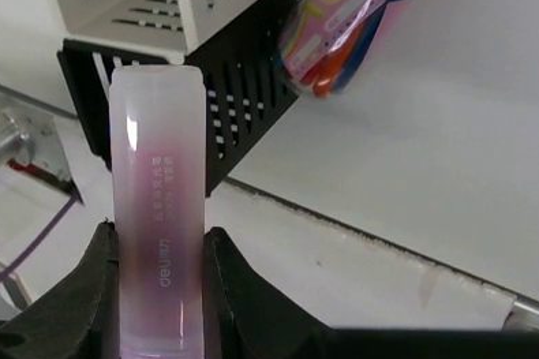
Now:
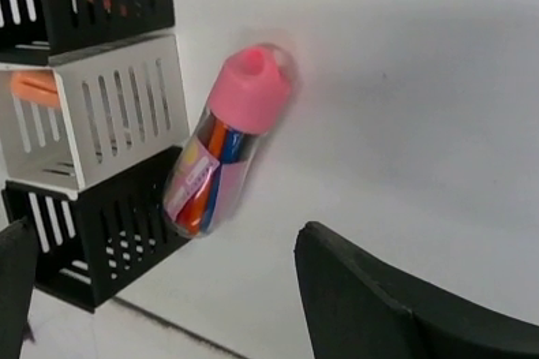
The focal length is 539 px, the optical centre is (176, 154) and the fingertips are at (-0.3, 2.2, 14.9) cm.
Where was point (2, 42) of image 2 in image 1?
out of view
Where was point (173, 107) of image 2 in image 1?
out of view
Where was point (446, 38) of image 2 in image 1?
out of view
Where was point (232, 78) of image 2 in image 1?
out of view
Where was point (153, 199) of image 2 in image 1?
[264, 52]
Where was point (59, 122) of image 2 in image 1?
out of view
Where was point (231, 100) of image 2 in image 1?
out of view
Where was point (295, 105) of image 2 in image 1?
out of view
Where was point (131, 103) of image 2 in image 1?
out of view
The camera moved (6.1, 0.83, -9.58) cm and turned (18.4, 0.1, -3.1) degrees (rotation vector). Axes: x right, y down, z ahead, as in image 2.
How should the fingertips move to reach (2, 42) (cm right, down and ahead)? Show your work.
Same point in image 1: out of view, so can't triangulate
Depth ≈ 34.3 cm
Right of the camera = (x − centre x) × depth ÷ focal length = (2 − 176) × 34.3 ÷ 539 = -11.1 cm
Down from the camera = (y − centre y) × depth ÷ focal length = (42 − 154) × 34.3 ÷ 539 = -7.1 cm
Offset = (right, down, depth) − fingertips = (-11.1, -7.1, 34.3) − (-0.3, 2.2, 14.9) = (-10.8, -9.3, 19.4) cm
Between the fingers? no
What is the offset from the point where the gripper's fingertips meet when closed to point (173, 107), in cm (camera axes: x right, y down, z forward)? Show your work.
Same point in image 1: out of view, so can't triangulate
Depth ≈ 37.2 cm
Right of the camera = (x − centre x) × depth ÷ focal length = (173 − 176) × 37.2 ÷ 539 = -0.2 cm
Down from the camera = (y − centre y) × depth ÷ focal length = (107 − 154) × 37.2 ÷ 539 = -3.2 cm
Offset = (right, down, depth) − fingertips = (-0.2, -3.2, 37.2) − (-0.3, 2.2, 14.9) = (0.1, -5.4, 22.3) cm
Between the fingers? no
